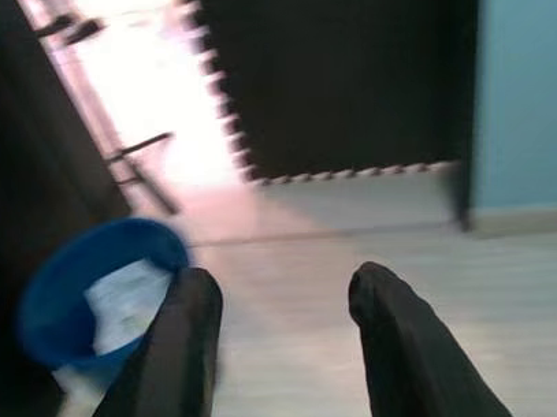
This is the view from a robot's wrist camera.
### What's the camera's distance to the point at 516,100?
~89.9 cm

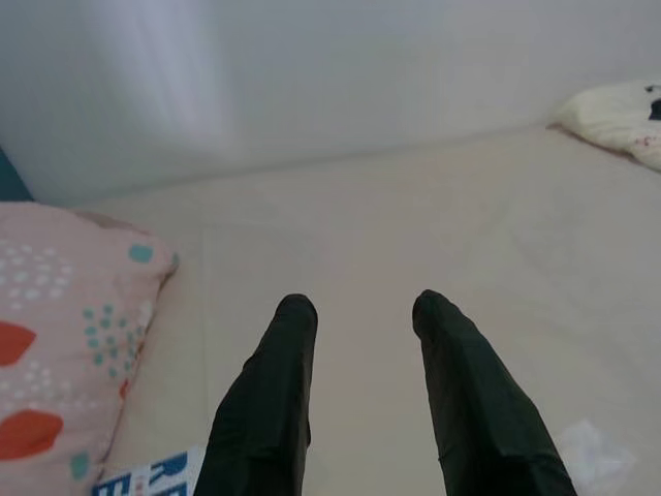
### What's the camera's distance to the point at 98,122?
~87.1 cm

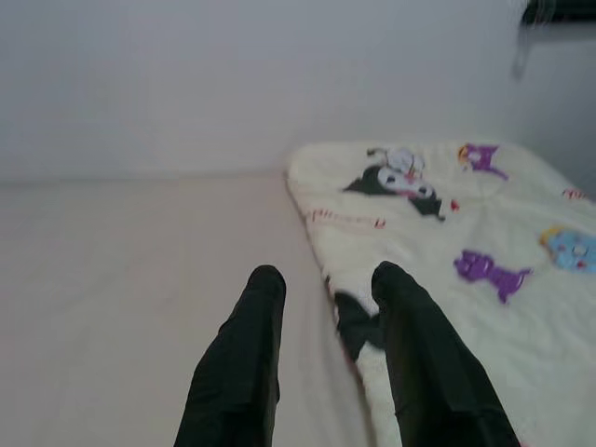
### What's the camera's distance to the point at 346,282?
~56.4 cm

